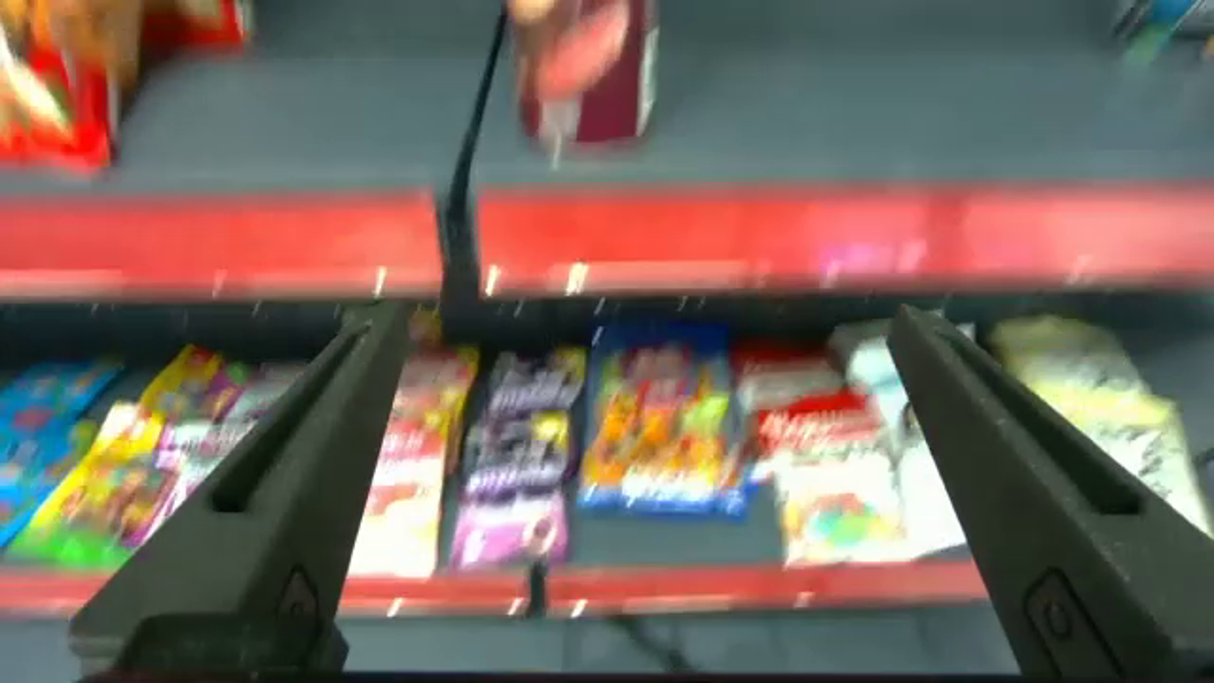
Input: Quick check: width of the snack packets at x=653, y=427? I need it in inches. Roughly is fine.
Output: About 6 inches.
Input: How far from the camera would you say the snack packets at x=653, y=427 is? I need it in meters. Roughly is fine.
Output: I'd estimate 0.63 meters.
